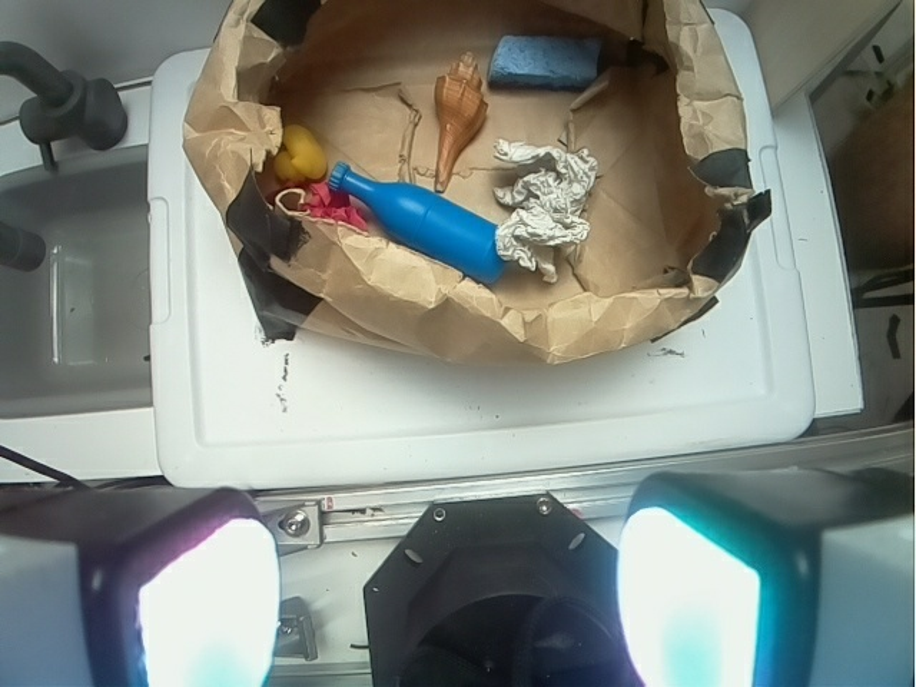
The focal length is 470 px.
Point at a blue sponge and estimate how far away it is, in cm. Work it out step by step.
Location: (548, 63)
Edges: (493, 61), (596, 65)
Size in pixels = √((596 - 493)² + (65 - 61)²) = 103 px
True size ≈ 6.6 cm
Depth = focal length × true size / size in pixels = 470 × 6.6 / 103 = 30.1 cm
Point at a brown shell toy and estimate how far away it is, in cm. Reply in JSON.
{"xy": [460, 99], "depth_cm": 28.2}
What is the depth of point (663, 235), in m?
0.280
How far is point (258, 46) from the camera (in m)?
0.205
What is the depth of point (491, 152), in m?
0.304
